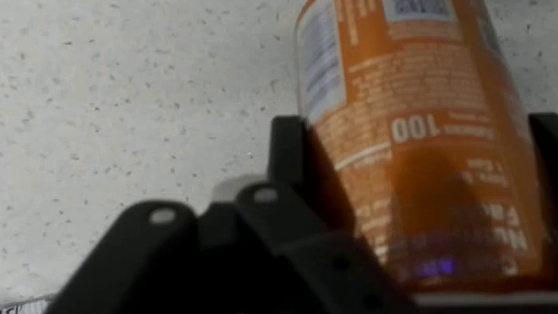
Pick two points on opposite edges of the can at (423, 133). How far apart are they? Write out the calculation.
Physical size ~ 4.6 cm
Opposite edges: (316, 161), (520, 109)
Size in pixels = sqrt((520 - 316)**2 + (161 - 109)**2) = 211 px
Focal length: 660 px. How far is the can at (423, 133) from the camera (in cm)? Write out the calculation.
Depth = focal length * physical size / size in pixels = 660 * 4.6 / 211 = 14.4 cm
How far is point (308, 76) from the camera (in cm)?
16.1
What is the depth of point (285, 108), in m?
0.30
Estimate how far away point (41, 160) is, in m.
0.31
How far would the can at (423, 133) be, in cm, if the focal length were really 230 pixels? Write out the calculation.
Depth = focal length * physical size / size in pixels = 230 * 4.6 / 211 = 5.0 cm
